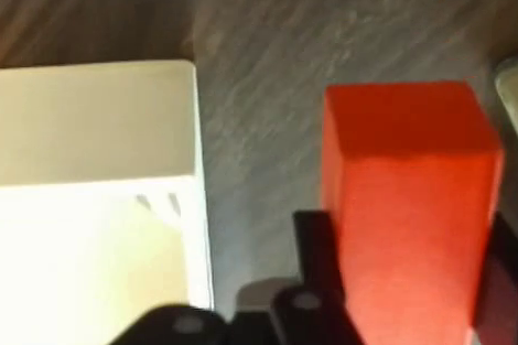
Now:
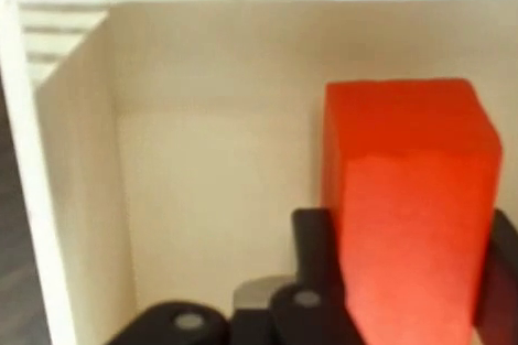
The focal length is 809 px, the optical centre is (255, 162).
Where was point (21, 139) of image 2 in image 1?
out of view
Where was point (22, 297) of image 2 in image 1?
out of view
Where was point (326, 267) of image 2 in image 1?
on the gripper
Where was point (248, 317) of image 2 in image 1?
on the gripper
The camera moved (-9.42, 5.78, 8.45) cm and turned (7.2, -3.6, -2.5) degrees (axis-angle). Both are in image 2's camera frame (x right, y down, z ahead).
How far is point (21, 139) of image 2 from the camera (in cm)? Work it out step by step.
Match in image 1: out of view, so can't triangulate
Depth by eye ≈ 13.0 cm
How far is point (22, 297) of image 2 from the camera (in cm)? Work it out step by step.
Match in image 1: out of view, so can't triangulate
Depth by eye ≈ 22.5 cm
